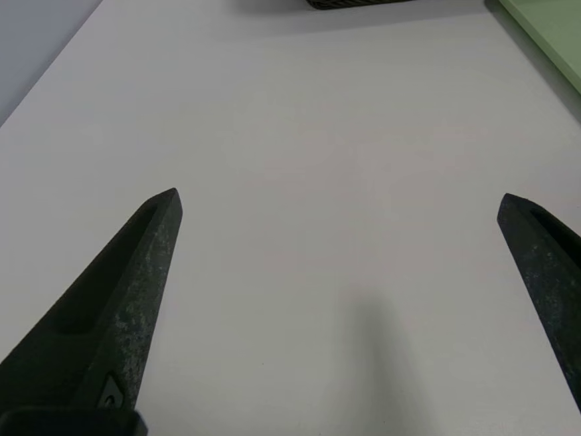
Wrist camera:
[INFO] deeper object, the point at (360,260) vs the point at (526,276): the point at (360,260)
[INFO] deeper object, the point at (415,8) vs the point at (495,398): the point at (415,8)
[INFO] deeper object, the point at (209,121) vs the point at (490,260): the point at (209,121)
